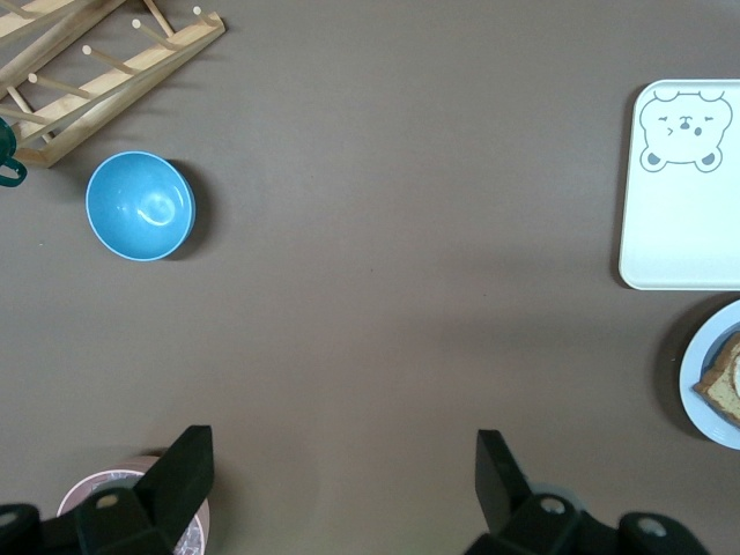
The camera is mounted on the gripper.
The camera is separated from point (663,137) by 57 cm.
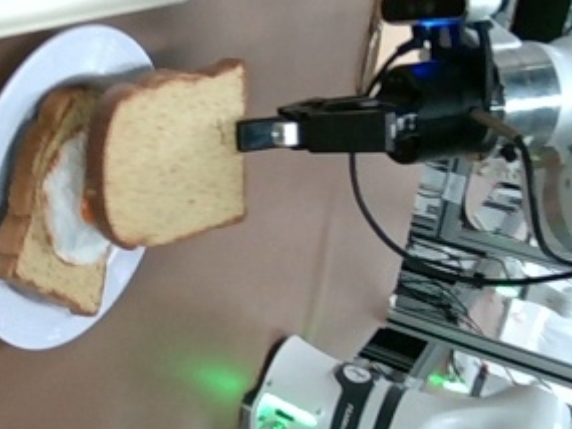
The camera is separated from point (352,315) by 144 cm.
